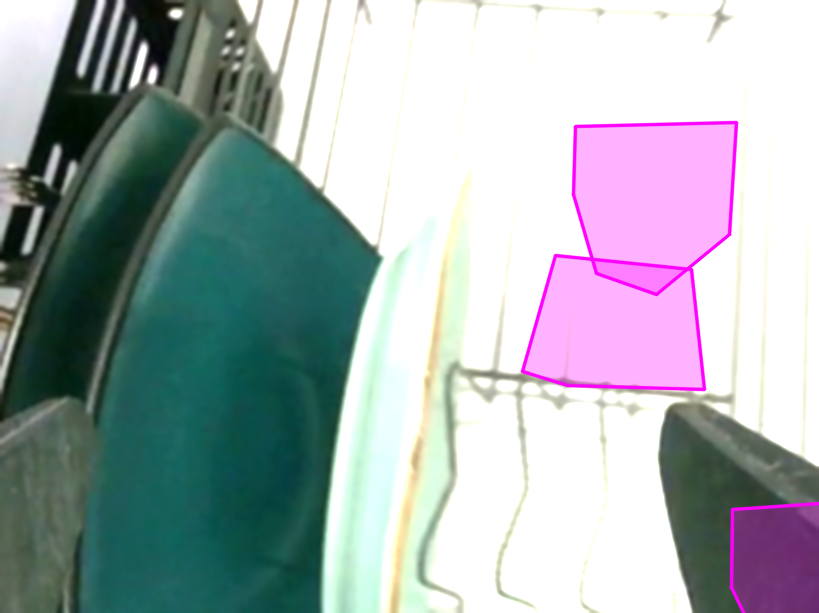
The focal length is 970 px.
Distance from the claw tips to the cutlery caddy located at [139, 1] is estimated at 31.8 cm.
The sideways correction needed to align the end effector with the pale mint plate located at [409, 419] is 0.5 cm to the right.
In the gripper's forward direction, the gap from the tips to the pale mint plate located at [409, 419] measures 4.5 cm.
